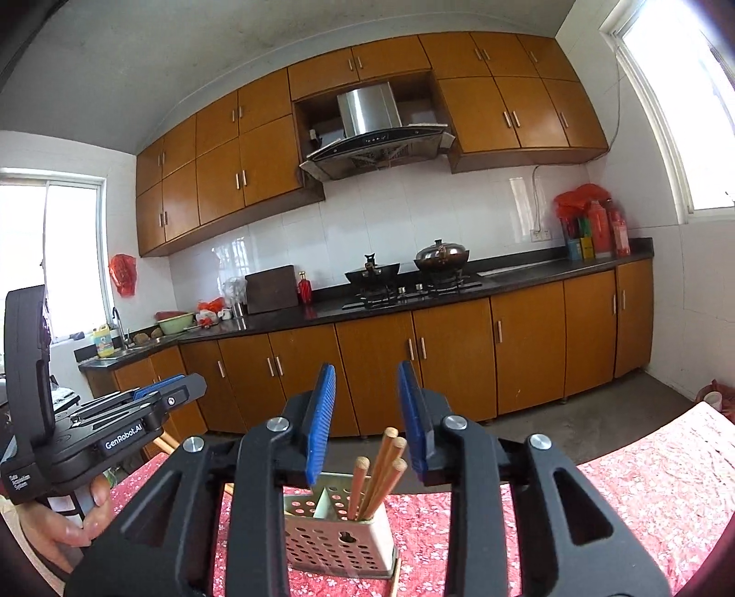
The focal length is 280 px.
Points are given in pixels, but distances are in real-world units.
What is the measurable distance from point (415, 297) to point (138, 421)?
1.309m

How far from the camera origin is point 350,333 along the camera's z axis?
1.375 meters

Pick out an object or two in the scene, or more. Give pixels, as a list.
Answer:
- perforated metal utensil holder (337, 546)
- tabletop (643, 486)

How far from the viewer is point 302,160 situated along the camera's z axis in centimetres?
152.4

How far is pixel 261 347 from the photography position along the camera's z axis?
1468 millimetres

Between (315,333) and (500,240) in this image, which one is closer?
(315,333)

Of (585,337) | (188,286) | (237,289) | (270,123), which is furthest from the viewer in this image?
(188,286)

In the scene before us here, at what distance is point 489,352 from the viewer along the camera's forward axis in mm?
1280

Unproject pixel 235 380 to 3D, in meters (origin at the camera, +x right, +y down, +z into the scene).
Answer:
(-0.797, 0.501, 1.542)

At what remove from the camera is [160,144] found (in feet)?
5.462

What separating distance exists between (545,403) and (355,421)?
1113mm

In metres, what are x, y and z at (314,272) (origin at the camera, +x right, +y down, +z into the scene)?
(-0.362, -0.181, 1.958)

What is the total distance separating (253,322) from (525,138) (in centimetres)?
198.1

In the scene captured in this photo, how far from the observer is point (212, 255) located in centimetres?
210.3

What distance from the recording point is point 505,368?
1.278m

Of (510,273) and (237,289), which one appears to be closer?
(510,273)

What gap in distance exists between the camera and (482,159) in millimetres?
1453

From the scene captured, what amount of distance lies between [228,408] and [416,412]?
1898 millimetres
